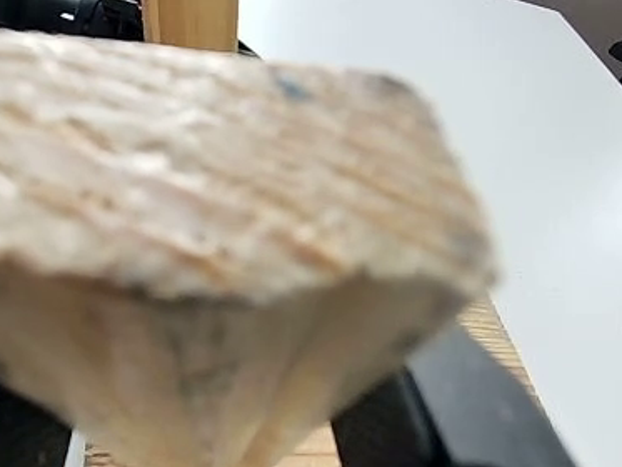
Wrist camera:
Query: Which lies at a shorter distance from the camera: the point at (602, 90) or the point at (451, 369)?
Result: the point at (451, 369)
Query: How far is the point at (534, 236) from the point at (451, 369)? Roughly is fine. Don't use digits.
Result: four hundred thirteen millimetres
Query: Between the point at (386, 274) and the point at (534, 236), which is at greater depth?
Result: the point at (534, 236)
Query: what's the real distance the point at (457, 326) to the point at (602, 90)
Roughly is fine. Don't use digits.
Result: seven hundred forty millimetres
Query: Distance of the point at (457, 326) from the lens? Roughly is fine. Don't use digits.
Result: seventy-six millimetres
Query: Camera-wise, the point at (509, 174) or the point at (391, 336), which is closer?
Result: the point at (391, 336)
